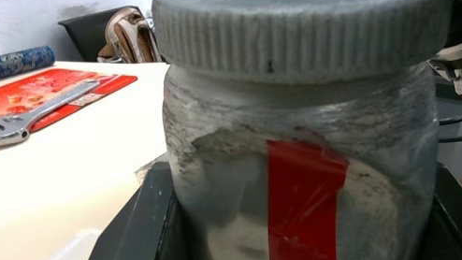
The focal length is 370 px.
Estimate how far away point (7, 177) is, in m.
0.401
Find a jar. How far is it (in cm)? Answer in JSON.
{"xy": [306, 223], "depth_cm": 6.1}
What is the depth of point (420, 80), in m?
0.060
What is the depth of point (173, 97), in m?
0.063
